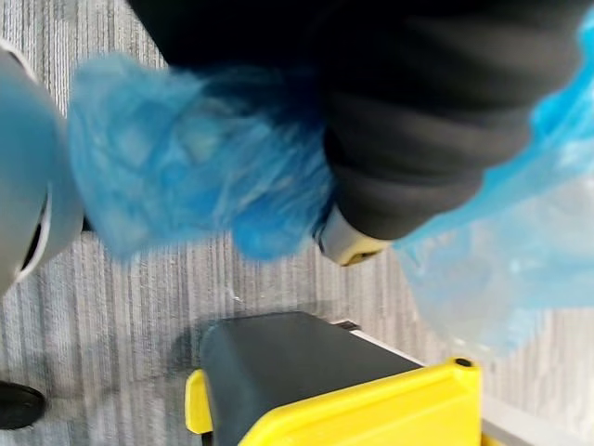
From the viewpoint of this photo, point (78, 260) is 49.0 centimetres away.
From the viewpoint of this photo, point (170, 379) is 56.0 centimetres away.
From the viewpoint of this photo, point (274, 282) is 65.4 centimetres away.
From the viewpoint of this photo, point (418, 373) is 30.7 centimetres away.
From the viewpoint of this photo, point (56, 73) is 46.6 centimetres away.
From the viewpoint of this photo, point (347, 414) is 25.0 centimetres away.
